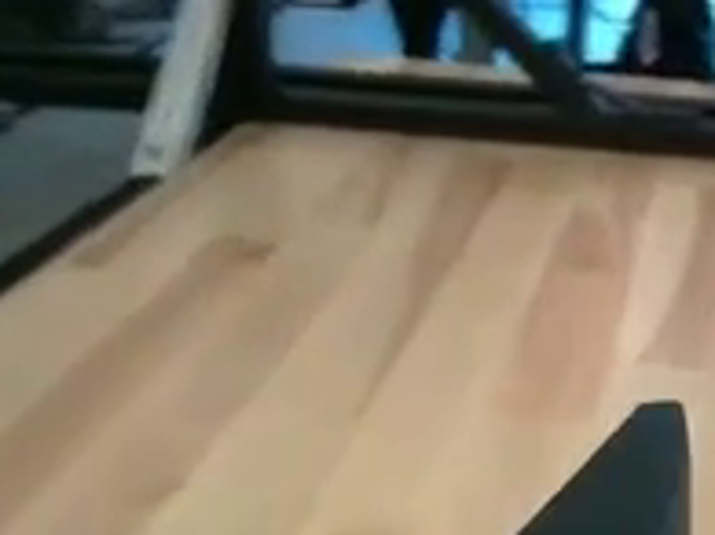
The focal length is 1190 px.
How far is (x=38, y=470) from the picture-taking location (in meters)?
0.447

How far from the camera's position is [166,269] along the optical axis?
1.978ft

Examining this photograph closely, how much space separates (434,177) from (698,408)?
288mm

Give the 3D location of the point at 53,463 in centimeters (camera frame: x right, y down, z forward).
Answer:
(-10.0, 6.8, 45.1)

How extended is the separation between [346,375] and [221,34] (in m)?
0.345

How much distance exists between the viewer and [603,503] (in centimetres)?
8.1

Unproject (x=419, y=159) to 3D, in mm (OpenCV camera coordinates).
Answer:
(40, -65, 736)

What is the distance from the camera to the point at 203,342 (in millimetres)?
528

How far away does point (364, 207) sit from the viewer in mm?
667

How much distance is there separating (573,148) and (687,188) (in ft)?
0.303

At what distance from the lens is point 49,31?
933 mm

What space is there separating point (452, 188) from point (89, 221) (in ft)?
0.622

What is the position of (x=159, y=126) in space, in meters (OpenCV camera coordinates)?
(-0.108, -0.082, 0.743)

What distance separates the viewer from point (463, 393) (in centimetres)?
47.6

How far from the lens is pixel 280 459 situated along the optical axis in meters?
0.443

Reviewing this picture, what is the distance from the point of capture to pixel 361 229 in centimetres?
63.9
